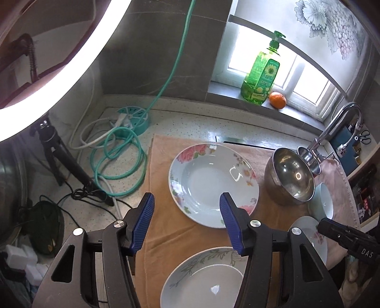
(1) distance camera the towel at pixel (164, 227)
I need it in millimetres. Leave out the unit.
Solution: 222
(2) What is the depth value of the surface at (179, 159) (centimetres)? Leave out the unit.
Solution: 28.2
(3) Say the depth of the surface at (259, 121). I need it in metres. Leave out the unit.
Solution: 0.501
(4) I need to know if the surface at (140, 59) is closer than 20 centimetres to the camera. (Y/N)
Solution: N.
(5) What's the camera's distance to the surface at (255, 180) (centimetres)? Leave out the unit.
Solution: 27.7
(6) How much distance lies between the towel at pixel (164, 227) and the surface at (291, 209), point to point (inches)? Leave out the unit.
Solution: 11.7
